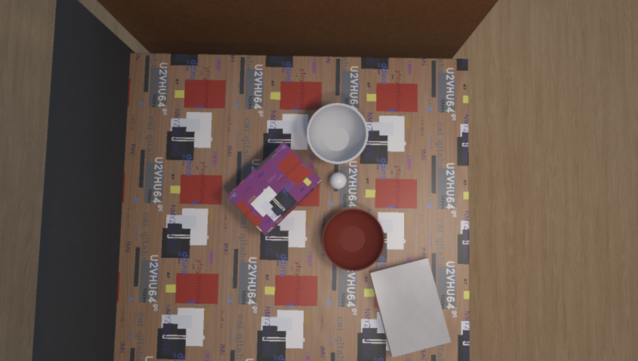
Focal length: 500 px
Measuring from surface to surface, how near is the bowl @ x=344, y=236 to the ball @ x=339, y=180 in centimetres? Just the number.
5.5

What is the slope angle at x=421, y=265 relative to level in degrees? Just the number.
0

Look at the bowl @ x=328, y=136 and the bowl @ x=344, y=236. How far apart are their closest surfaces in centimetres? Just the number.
10.4

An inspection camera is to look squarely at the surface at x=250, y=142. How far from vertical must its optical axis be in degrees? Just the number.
0

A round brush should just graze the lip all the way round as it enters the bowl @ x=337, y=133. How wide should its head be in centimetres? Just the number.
13.0

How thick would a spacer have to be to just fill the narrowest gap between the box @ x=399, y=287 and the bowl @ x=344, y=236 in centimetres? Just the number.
1.6

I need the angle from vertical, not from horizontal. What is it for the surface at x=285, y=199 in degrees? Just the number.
90

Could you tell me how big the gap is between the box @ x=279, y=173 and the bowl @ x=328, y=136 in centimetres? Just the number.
3.0

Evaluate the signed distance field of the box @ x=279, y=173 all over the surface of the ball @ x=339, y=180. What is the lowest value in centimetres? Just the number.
2.0

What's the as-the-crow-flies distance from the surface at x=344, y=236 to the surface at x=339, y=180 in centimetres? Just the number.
13.7

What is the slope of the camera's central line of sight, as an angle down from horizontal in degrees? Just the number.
85

